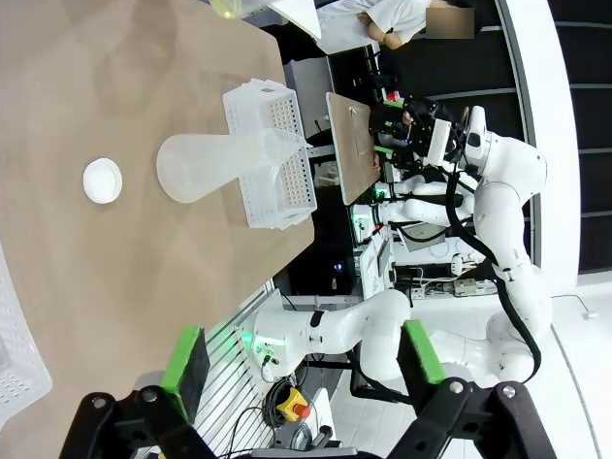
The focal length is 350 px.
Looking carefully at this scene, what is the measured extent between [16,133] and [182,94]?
30.4 cm

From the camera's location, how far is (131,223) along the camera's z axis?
412 millimetres

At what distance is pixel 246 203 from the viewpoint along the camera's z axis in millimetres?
669

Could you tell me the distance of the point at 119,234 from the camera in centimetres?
39.2

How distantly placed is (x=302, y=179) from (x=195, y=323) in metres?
0.444

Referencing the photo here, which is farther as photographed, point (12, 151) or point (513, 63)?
point (513, 63)

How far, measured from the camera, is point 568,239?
3.598m

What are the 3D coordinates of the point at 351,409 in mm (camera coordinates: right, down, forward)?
(431, 1686, 2998)

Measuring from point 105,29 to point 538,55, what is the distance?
446.5 centimetres

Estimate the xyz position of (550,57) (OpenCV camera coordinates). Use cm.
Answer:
(289.1, -204.6, 308.4)

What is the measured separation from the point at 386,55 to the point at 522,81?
5.797 feet

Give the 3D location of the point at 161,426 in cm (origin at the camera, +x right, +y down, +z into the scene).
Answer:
(-4.2, 5.7, 8.5)

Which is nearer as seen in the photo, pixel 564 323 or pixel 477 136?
pixel 477 136

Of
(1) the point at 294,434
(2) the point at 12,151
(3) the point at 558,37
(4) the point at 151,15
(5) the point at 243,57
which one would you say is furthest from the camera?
(3) the point at 558,37

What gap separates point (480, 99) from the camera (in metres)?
3.864

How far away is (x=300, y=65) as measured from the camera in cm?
348.7

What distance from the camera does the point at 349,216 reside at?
1.884 metres

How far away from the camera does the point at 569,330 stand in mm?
2986

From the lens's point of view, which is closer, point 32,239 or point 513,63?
point 32,239

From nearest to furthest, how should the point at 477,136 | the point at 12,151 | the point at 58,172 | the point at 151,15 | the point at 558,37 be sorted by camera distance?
the point at 12,151 < the point at 58,172 < the point at 151,15 < the point at 477,136 < the point at 558,37

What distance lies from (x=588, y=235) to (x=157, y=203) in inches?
194.50

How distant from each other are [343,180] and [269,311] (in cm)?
104.1

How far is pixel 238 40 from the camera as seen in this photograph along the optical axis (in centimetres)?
69.8
